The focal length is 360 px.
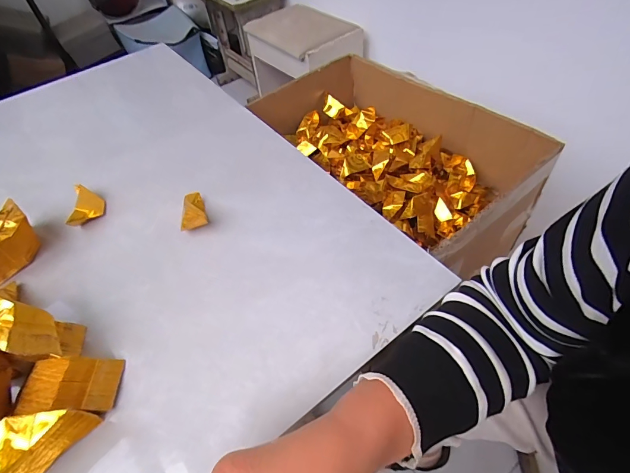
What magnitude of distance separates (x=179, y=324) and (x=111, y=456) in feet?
0.38

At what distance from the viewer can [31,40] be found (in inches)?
57.93

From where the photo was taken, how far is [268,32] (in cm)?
108.6

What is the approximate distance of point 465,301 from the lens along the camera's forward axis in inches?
12.49

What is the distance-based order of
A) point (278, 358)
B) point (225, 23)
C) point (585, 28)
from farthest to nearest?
1. point (225, 23)
2. point (585, 28)
3. point (278, 358)

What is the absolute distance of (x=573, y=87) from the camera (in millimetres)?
756

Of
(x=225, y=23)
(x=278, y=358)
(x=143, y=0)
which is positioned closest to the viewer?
(x=278, y=358)

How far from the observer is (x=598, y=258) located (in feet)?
0.71

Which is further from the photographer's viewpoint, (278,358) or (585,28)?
(585,28)

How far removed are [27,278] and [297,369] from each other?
32.9cm

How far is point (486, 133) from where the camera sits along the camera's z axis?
56.2 cm

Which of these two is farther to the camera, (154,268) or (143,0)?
(143,0)

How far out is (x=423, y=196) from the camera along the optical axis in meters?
0.56

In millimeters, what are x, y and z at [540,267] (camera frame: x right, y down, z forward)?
(167, 23, 265)

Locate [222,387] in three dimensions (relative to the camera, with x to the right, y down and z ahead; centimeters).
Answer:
(-8.2, 13.4, 31.8)

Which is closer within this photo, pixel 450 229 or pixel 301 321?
pixel 301 321

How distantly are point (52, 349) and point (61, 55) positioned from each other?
1760mm

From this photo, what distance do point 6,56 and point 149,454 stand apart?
180.0 cm

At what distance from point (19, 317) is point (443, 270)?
390 mm

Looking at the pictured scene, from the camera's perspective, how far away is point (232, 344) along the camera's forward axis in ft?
1.12

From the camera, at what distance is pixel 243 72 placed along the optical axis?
156.5 centimetres

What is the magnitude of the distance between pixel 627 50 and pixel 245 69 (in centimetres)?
129.6

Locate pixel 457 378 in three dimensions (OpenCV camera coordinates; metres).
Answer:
(0.111, 0.111, 0.278)
